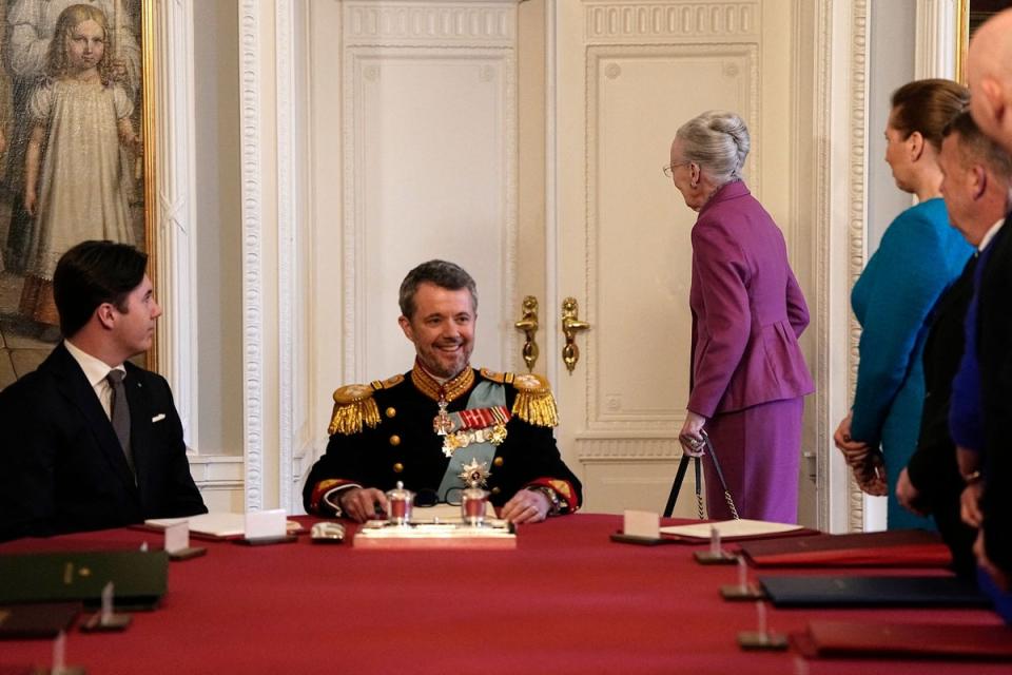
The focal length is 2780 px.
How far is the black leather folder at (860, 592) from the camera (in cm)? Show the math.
Endpoints: (763, 591), (980, 591)
True size ≈ 35.3 cm
Apparent size = 980 − 763 = 217 px
Distance = focal length × true size / apparent size = 2780 × 35.3 / 217 = 452.2 cm
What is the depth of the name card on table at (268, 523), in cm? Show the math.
Endpoints: (244, 525), (287, 525)
True size ≈ 9.3 cm
Apparent size = 287 − 244 = 43 px
Distance = focal length × true size / apparent size = 2780 × 9.3 / 43 = 601.3 cm
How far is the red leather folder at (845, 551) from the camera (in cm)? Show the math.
Endpoints: (741, 548), (948, 549)
True size ≈ 38.9 cm
Apparent size = √((948 − 741)² + (549 − 548)²) = 207 px
Distance = focal length × true size / apparent size = 2780 × 38.9 / 207 = 522.4 cm
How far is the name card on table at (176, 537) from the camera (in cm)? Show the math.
Endpoints: (176, 521), (176, 554)
True size ≈ 6.7 cm
Apparent size = 554 − 521 = 33 px
Distance = focal length × true size / apparent size = 2780 × 6.7 / 33 = 564.4 cm
